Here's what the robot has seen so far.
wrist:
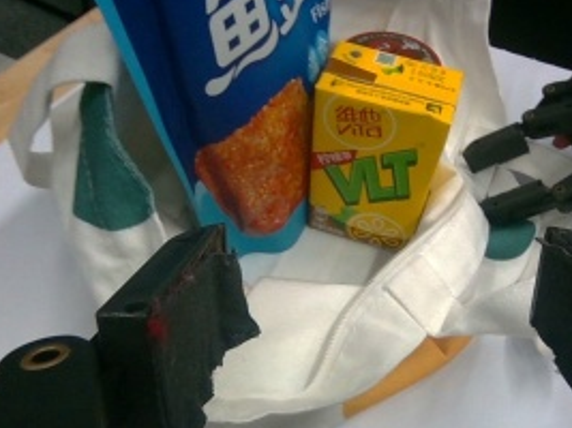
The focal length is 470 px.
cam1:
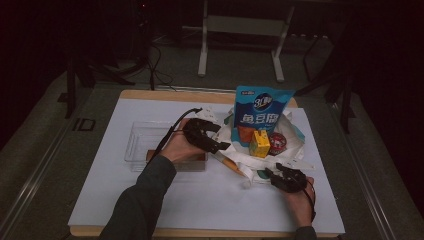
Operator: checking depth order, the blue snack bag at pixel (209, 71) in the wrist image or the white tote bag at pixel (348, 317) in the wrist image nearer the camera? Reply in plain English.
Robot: Pretty sure it's the blue snack bag.
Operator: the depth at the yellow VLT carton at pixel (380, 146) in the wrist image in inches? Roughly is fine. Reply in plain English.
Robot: 9 in, roughly.
